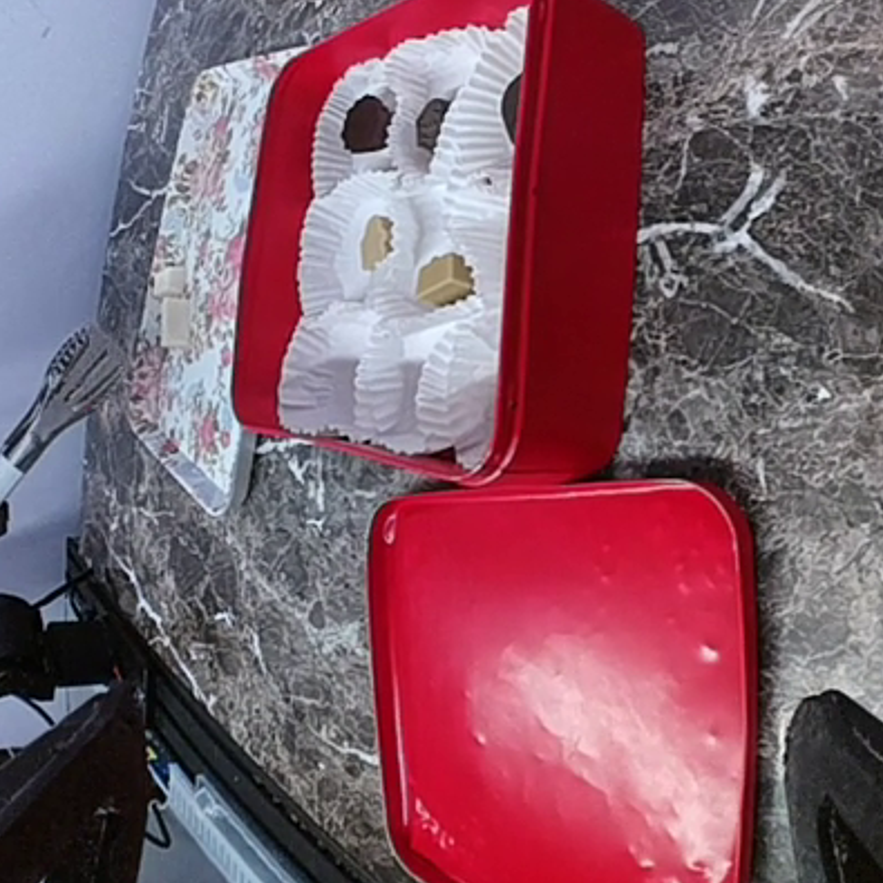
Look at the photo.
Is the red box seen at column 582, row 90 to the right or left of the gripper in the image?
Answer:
right
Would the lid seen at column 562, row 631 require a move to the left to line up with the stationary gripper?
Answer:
Yes.
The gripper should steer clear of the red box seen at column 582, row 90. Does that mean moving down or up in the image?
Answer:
down
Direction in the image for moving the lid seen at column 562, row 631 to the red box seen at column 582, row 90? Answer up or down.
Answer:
up
